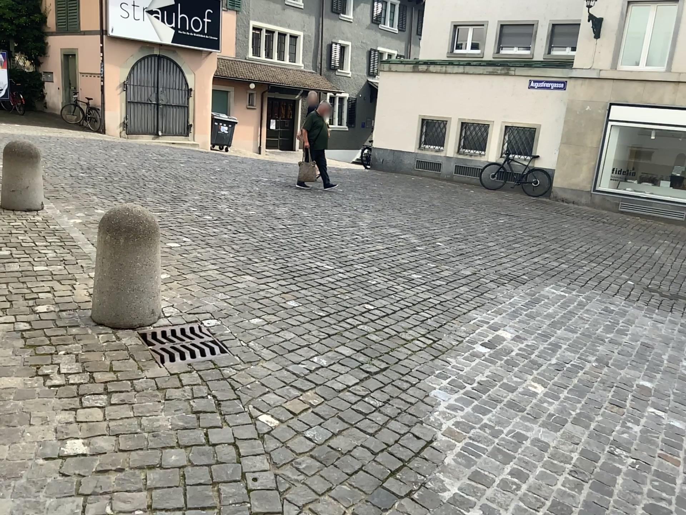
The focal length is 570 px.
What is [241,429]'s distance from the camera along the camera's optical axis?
2438 mm

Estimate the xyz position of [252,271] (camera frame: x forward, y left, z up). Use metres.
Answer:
(4.78, 0.71, -0.11)

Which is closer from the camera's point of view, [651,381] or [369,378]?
[369,378]

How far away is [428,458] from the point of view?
247cm

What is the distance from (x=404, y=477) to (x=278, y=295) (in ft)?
7.21

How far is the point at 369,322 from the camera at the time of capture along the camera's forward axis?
405 centimetres

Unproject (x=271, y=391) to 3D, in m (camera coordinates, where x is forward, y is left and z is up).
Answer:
(2.80, 0.33, -0.65)

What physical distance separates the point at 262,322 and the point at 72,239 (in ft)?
7.37

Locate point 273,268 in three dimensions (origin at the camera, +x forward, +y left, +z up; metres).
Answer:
(4.98, 0.56, -0.09)

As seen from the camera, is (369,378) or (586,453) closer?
(586,453)

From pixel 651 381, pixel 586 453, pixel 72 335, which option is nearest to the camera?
pixel 586 453

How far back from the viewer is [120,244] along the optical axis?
3.25m

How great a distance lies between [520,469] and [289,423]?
3.39ft

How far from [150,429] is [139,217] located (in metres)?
1.39

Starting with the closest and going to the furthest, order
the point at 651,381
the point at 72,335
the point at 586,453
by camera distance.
the point at 586,453
the point at 72,335
the point at 651,381

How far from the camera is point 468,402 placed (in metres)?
3.06

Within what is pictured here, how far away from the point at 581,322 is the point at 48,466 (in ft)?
14.1

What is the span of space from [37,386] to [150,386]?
48 cm

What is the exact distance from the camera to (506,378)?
11.4 feet

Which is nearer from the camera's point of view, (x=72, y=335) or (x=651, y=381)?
(x=72, y=335)

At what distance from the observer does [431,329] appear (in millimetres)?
4086

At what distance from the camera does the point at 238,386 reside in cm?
281

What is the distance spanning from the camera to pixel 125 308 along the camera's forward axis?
334 centimetres
